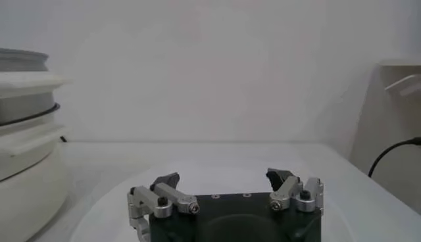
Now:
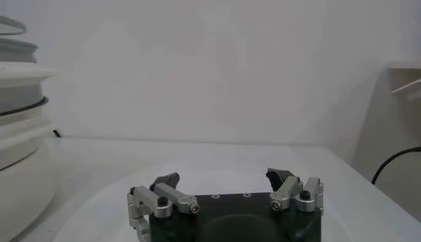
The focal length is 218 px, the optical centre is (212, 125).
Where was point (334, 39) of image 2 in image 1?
[328, 39]
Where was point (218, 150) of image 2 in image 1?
[219, 150]
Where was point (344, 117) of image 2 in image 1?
[340, 114]
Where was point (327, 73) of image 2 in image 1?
[322, 71]
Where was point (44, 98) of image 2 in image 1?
[56, 104]
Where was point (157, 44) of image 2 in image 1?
[157, 48]
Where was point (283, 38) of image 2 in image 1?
[279, 39]
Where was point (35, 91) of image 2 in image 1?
[47, 98]
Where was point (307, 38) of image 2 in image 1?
[302, 38]
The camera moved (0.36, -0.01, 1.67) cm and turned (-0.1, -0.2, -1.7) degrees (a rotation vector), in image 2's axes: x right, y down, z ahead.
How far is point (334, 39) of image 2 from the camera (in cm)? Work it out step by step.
Same point in image 1: (328, 39)
Lens distortion: small
Without the rotation = (328, 39) rotated by (0.1, 0.2, 1.7) degrees = (332, 42)
Parallax in y = 42 - 39 = 3 px, too small to triangulate
Estimated depth ≈ 49.2 cm
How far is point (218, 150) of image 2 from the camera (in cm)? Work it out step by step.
Same point in image 1: (219, 150)
Lens distortion: small
Without the rotation = (219, 150) rotated by (0.1, 0.2, 1.7) degrees = (219, 150)
Parallax in x = 219 - 218 = 1 px, too small to triangulate
Estimated depth ≈ 53.4 cm
